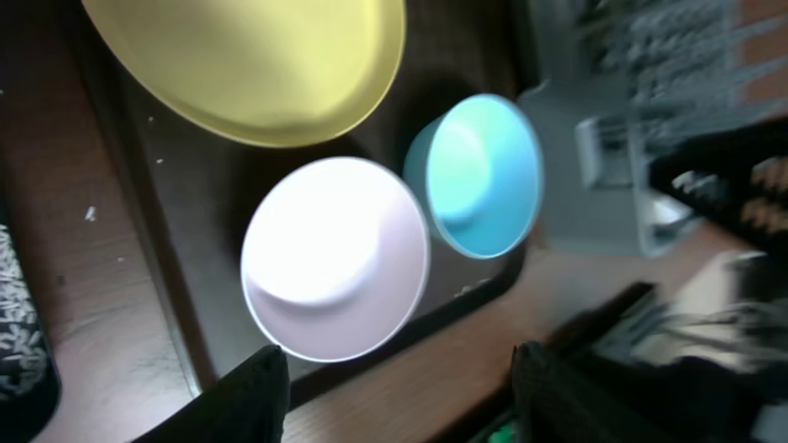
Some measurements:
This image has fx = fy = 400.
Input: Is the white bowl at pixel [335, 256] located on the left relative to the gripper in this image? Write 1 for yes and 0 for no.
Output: 1
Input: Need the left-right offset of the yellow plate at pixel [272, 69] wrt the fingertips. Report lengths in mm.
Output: 77mm to the left.
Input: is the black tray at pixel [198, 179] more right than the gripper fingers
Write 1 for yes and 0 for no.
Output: 0
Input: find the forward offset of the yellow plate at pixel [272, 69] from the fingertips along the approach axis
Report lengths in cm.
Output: Around 19.3cm.
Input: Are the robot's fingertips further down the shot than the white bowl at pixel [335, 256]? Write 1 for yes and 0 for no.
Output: 1.
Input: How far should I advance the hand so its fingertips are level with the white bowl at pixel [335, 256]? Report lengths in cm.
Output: Around 16.8cm.
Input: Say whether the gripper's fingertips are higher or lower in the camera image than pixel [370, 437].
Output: Higher.
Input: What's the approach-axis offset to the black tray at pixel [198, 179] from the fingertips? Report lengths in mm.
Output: Around 146mm.
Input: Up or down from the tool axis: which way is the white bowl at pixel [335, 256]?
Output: Down.
